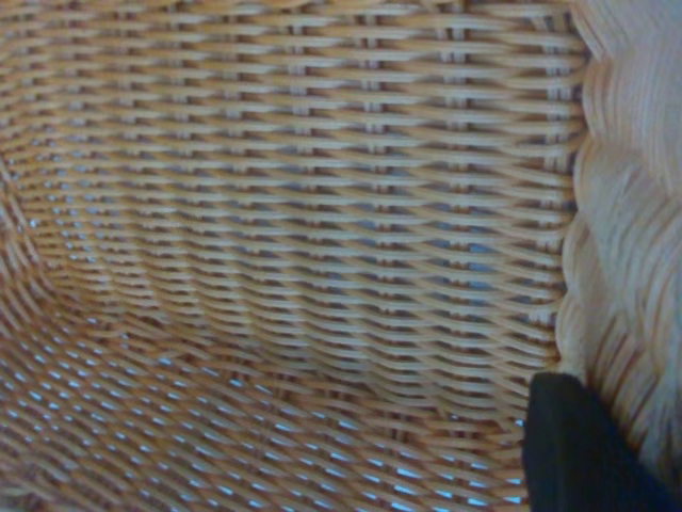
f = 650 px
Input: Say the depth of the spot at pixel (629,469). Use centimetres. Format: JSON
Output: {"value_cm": 8.9}
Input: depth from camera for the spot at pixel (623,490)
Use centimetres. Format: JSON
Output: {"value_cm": 8.4}
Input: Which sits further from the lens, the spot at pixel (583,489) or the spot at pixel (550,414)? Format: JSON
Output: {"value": "spot at pixel (550,414)"}
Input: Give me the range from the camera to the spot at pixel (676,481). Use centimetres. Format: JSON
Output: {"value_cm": 9.3}
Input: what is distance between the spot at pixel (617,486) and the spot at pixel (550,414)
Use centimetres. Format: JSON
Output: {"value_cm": 2.3}
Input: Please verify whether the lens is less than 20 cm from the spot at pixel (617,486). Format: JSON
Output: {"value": true}
